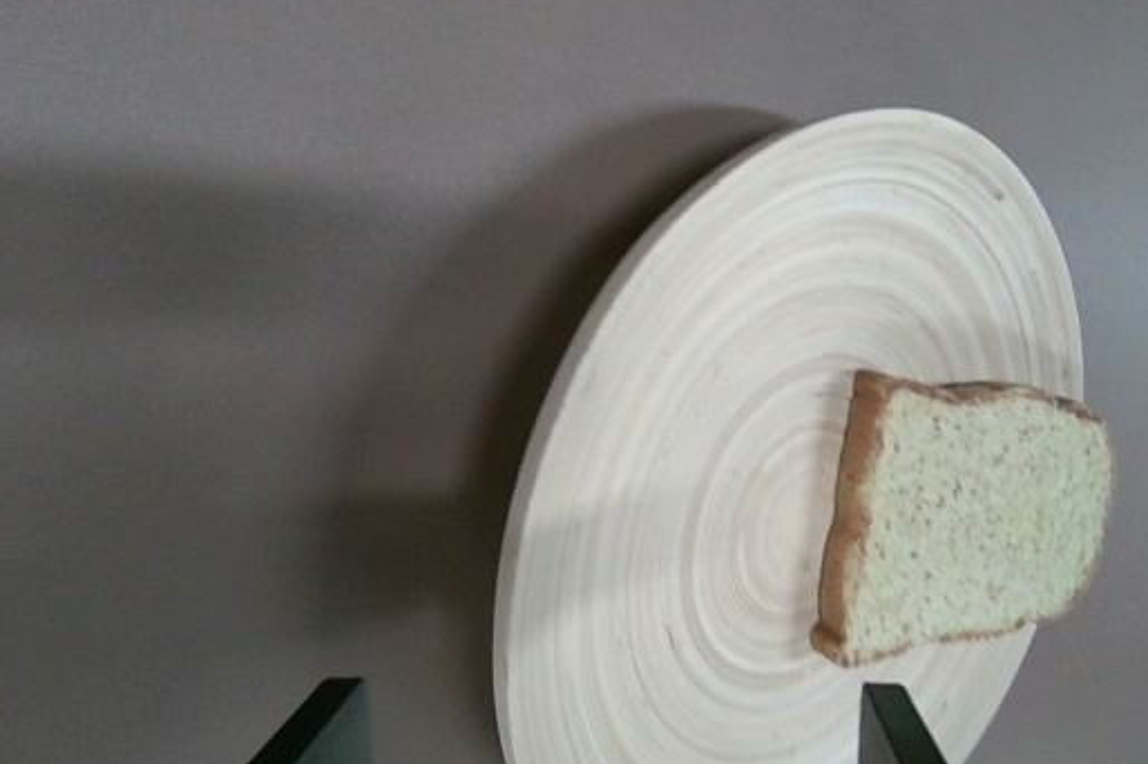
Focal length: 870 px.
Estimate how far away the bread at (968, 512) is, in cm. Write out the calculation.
Actual span ≈ 11.1 cm
Edge pixels: (950, 640), (988, 383)
Span in pixels = √((988 - 950)² + (640 - 383)²) = 260 px
Depth = focal length × actual span / span in pixels = 870 × 11.1 / 260 = 37.1 cm
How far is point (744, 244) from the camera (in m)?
0.27
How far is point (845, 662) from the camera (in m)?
0.34
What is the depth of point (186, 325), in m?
0.20
